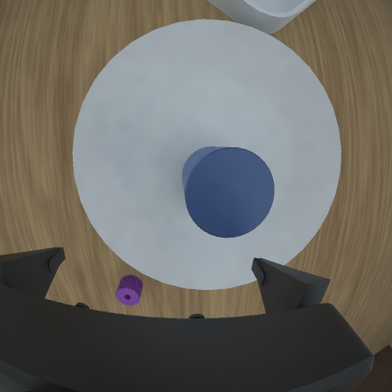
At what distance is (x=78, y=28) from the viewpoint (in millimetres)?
132

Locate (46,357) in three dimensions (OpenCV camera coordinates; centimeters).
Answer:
(-3.1, 3.6, 2.8)

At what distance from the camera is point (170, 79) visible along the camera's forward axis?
148mm

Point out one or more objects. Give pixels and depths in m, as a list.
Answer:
- cylinder [227, 189]: 0.106 m
- plate [189, 111]: 0.159 m
- gear [131, 288]: 0.172 m

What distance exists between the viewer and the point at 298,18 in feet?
0.48

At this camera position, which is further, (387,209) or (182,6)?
(387,209)

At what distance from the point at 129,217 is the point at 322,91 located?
201 millimetres

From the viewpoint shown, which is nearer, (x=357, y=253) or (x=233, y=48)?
(x=233, y=48)

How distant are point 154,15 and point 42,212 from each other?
21.5 cm

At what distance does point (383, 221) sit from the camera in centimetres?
21.1

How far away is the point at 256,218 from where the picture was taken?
11.1cm

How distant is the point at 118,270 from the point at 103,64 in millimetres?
193

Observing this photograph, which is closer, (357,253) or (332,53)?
(332,53)

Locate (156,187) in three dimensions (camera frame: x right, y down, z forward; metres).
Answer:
(-0.032, -0.007, 0.170)

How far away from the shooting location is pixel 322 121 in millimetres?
158

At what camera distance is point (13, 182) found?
15.9cm

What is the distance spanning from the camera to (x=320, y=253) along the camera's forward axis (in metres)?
0.21

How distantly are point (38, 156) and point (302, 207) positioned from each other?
9.83 inches
